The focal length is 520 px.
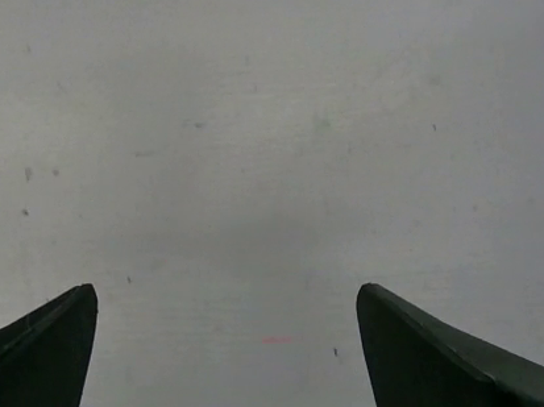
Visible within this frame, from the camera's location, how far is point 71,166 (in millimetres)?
261

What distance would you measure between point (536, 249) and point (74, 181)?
0.235 m

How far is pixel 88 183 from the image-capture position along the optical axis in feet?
0.859

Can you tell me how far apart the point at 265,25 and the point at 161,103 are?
0.065 meters

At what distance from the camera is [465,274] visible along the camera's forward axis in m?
0.264

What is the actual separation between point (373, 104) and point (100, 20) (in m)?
0.144

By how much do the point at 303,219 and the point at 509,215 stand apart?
0.329 ft

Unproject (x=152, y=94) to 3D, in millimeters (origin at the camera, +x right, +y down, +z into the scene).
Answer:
(-61, -56, 260)

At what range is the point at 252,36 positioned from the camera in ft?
0.848

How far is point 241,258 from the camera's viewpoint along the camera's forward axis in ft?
0.864

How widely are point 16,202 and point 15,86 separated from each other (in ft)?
0.199

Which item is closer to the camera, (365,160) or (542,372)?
(542,372)

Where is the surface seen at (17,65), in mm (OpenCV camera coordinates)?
(-132, -72, 259)

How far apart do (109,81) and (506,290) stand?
0.225m

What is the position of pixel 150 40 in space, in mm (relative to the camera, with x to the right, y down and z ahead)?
(-62, -83, 258)

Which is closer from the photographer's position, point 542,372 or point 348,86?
point 542,372

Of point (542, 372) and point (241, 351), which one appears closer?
point (542, 372)

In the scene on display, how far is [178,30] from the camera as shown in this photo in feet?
0.847

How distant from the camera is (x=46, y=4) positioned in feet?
0.845

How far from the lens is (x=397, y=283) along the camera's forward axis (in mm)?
264

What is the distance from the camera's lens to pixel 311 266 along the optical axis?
0.264 meters
